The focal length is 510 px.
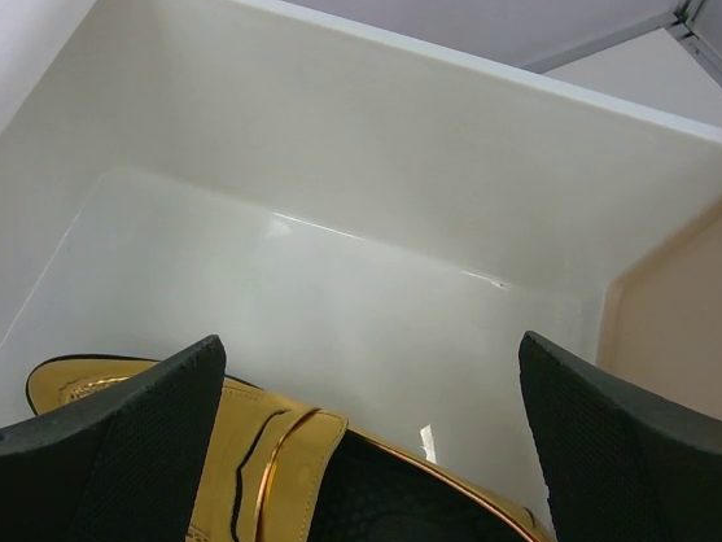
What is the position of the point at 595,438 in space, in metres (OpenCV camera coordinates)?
(0.044, 0.032, 0.094)

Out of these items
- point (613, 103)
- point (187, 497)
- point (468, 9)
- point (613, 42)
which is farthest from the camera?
point (613, 42)

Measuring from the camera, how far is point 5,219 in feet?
0.935

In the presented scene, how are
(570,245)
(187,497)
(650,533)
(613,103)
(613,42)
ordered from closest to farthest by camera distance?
(650,533) → (187,497) → (613,103) → (570,245) → (613,42)

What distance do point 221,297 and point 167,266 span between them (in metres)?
0.043

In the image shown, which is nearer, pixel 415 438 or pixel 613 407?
pixel 613 407

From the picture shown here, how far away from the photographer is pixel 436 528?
0.247 metres

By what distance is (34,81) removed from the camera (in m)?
0.175

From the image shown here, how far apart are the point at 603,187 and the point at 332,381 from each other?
192mm

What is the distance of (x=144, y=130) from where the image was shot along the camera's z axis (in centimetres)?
32.3

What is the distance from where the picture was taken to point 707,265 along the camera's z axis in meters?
0.234

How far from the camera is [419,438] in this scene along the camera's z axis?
12.35 inches

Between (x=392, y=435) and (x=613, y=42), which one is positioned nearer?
(x=392, y=435)

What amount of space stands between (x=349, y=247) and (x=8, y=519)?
0.301 metres

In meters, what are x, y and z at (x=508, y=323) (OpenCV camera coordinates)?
(0.101, 0.036, 0.346)

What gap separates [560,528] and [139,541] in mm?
90

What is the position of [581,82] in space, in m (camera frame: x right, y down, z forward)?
(0.328, -0.281, 0.749)

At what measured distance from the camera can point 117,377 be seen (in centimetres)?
26.7

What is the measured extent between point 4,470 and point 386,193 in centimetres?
26.7

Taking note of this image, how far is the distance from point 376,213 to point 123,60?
0.166 m

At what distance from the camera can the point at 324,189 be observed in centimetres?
32.9

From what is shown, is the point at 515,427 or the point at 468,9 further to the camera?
the point at 468,9

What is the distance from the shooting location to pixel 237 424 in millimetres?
245
